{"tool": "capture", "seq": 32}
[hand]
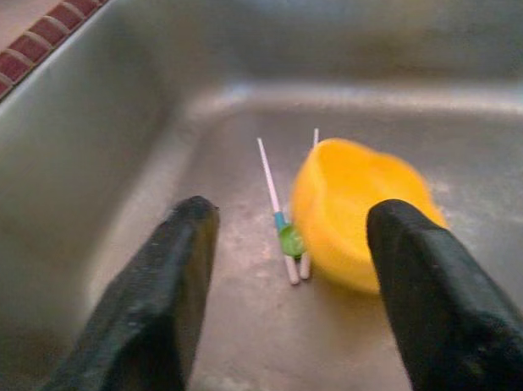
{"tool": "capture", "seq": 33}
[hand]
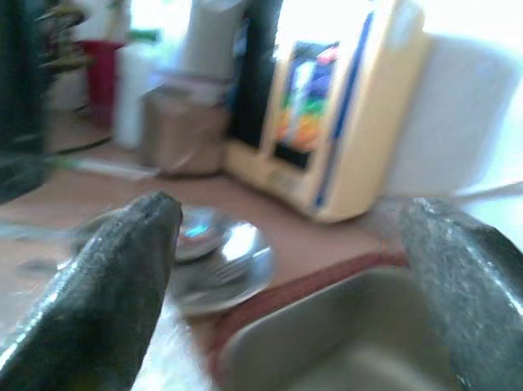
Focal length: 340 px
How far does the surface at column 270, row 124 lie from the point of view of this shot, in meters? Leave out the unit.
0.470
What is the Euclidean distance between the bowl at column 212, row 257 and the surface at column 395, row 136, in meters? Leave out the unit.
0.307
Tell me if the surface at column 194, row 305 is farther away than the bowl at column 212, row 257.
No
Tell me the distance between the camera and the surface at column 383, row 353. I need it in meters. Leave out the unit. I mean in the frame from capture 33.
0.429
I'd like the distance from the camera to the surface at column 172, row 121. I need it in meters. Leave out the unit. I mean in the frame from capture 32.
0.332
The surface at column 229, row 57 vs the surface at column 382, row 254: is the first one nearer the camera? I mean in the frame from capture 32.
No
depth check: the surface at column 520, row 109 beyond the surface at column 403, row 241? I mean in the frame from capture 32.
Yes
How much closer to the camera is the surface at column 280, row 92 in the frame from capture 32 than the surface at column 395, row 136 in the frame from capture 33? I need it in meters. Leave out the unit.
0.129
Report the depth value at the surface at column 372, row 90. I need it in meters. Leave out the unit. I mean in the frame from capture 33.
0.382
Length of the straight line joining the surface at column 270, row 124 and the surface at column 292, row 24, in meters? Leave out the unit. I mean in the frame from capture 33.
0.130
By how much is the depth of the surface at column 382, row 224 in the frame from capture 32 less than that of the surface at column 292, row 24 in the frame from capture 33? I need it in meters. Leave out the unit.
0.341
